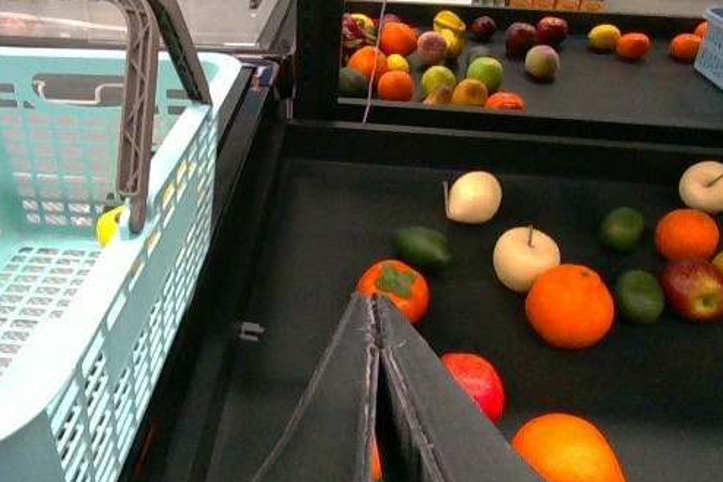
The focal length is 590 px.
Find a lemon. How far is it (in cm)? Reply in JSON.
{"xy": [603, 35], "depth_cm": 156.4}
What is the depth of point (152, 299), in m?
0.374
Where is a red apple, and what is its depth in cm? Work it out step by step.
Pixel: (698, 286)
Endpoints: (697, 258), (697, 320)
Size in pixels = 320 − 258 = 62 px
True size ≈ 7.6 cm
Depth = focal length × true size / size in pixels = 590 × 7.6 / 62 = 72.3 cm
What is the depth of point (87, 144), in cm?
54.5
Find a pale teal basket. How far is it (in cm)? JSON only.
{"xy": [9, 337], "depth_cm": 46.8}
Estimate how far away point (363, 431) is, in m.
0.068
